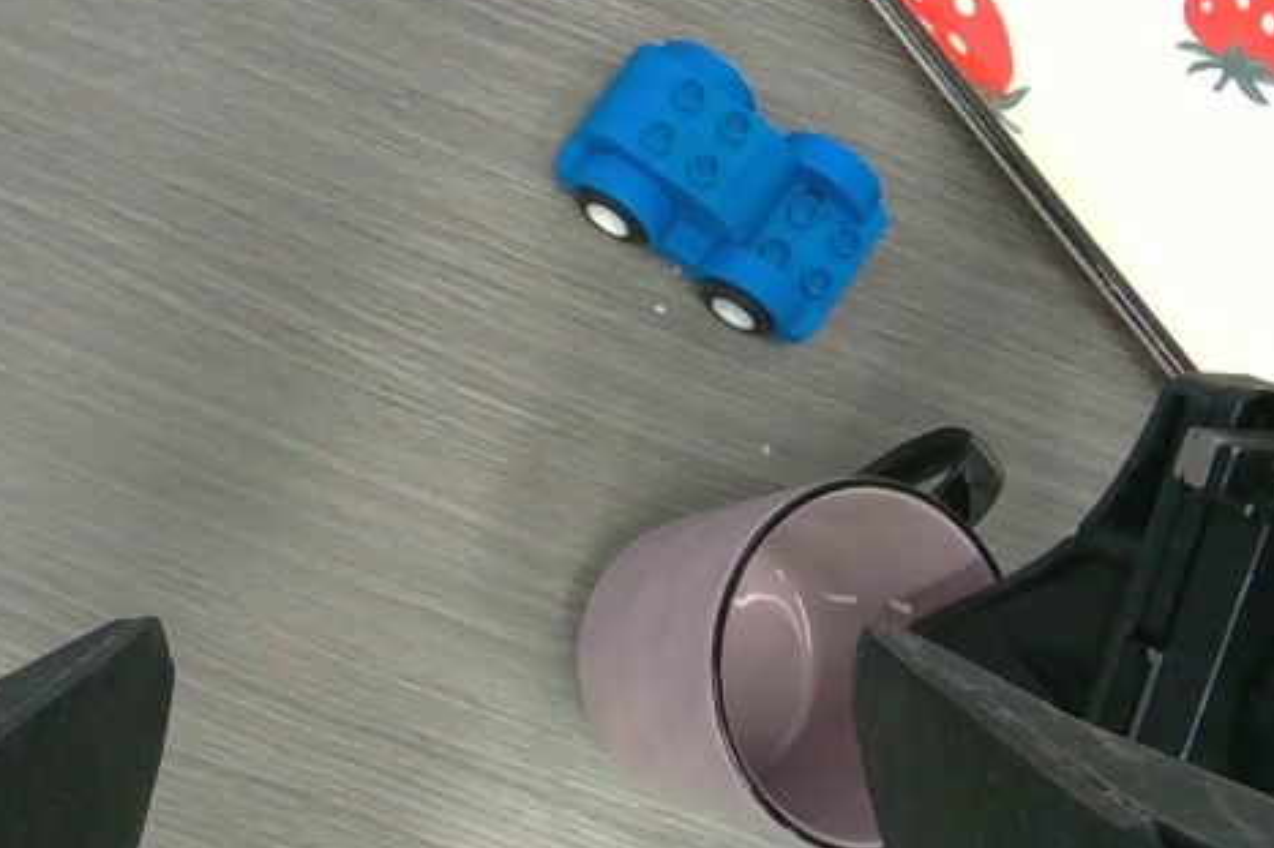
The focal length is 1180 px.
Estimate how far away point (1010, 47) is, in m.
0.39
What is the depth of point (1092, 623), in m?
0.25
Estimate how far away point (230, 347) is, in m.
0.36
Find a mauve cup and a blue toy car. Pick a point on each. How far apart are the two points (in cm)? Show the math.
Mauve cup: pixel (686, 606), depth: about 28.2 cm
Blue toy car: pixel (743, 197), depth: about 34.8 cm
Difference across the image: about 11.8 cm
Depth difference = 34.8 - 28.2 = 6.6 cm
Distance = sqrt(difference across the image^2 + depth difference^2) = sqrt(11.8^2 + 6.6^2) = 13.5 cm
